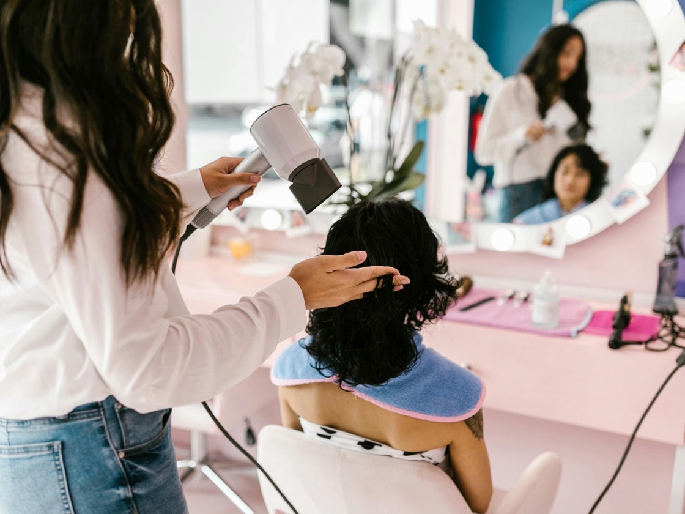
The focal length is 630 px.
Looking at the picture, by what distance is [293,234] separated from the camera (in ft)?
7.13

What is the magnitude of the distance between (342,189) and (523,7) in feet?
2.43

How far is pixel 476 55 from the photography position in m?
1.56

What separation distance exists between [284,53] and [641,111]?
44.4 inches

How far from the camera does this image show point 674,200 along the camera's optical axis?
1.68 m

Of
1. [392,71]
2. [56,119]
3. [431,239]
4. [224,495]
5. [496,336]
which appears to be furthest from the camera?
[224,495]

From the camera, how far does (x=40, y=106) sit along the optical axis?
657mm

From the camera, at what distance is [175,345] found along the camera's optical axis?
2.33 feet

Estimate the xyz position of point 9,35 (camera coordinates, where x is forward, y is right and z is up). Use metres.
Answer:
(0.63, -0.34, 0.22)

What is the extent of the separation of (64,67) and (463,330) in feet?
3.98

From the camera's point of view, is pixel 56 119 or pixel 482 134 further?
pixel 482 134

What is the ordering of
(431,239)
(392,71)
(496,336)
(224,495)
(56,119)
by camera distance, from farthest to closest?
(224,495)
(392,71)
(496,336)
(431,239)
(56,119)

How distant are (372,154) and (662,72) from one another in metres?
0.83

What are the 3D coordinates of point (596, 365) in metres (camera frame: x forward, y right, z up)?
(1.49, 0.60, -0.26)

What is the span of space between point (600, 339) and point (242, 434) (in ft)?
4.61

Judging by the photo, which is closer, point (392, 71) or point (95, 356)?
point (95, 356)

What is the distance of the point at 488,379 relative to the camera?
161 cm

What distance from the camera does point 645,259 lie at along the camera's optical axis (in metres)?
1.74

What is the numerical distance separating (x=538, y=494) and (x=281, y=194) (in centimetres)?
133

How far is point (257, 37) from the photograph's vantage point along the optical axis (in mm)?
2153

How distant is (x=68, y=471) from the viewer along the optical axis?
0.78 m

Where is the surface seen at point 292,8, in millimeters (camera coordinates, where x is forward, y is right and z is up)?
(2053, -164, 816)

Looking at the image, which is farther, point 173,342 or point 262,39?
point 262,39
